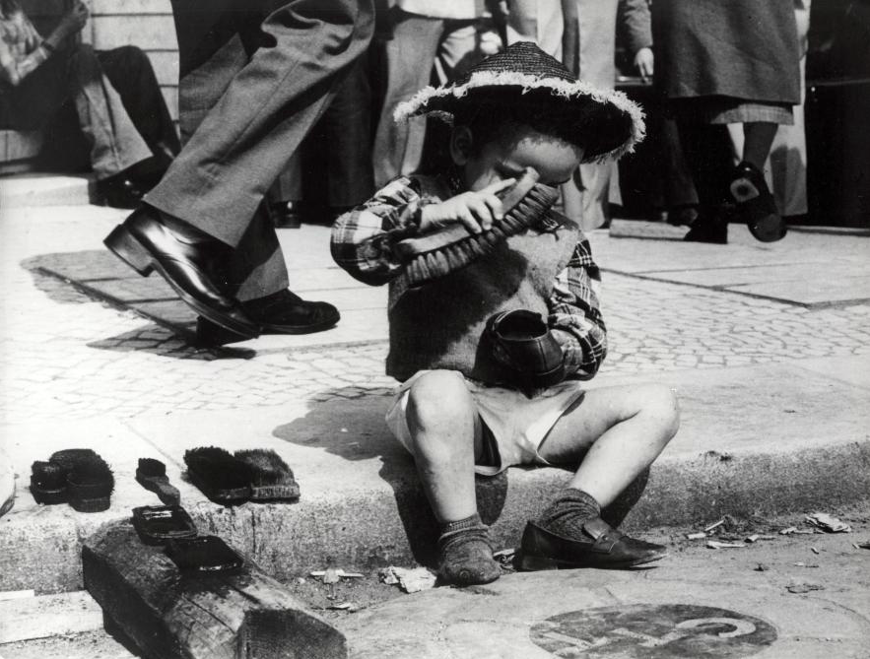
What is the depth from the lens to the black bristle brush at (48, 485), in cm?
255.5
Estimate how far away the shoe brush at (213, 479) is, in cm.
261.9
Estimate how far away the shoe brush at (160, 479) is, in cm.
260.2
